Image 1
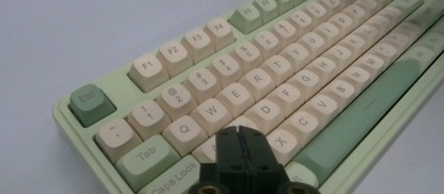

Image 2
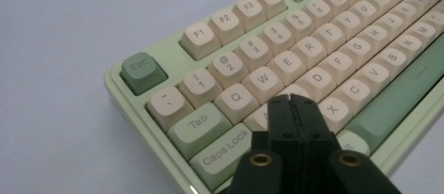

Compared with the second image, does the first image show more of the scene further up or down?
up
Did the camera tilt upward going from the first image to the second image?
no
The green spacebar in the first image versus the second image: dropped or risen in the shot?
dropped
